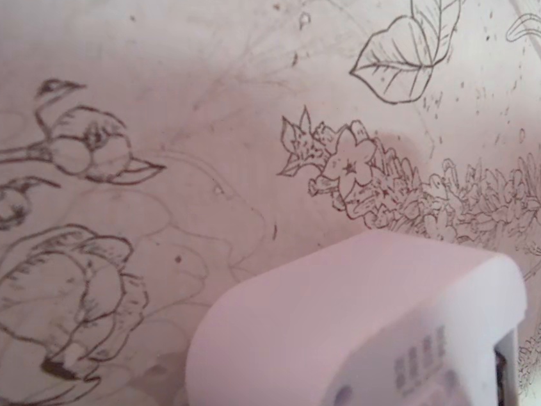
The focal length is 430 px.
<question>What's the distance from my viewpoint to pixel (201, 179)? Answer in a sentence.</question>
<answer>Pixel (201, 179) sits 10.3 centimeters from the camera.</answer>
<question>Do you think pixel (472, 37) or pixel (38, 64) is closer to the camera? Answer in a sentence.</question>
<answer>Out of pixel (472, 37) and pixel (38, 64), closest to the camera is pixel (38, 64).</answer>
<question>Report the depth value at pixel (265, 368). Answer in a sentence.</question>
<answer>Along the camera's viewing axis, pixel (265, 368) is 7.5 centimeters out.</answer>
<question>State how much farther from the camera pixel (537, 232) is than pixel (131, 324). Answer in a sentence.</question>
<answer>Relative to pixel (131, 324), pixel (537, 232) is further back by 10.9 centimeters.</answer>
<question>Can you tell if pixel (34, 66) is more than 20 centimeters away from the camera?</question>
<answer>no</answer>
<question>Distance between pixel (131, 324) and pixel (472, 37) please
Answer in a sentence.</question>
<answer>The vector from pixel (131, 324) to pixel (472, 37) has a length of 15.2 centimeters.</answer>
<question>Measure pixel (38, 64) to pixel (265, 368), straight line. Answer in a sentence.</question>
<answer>Measured in 3D, the distance from pixel (38, 64) to pixel (265, 368) is 6.5 centimeters.</answer>
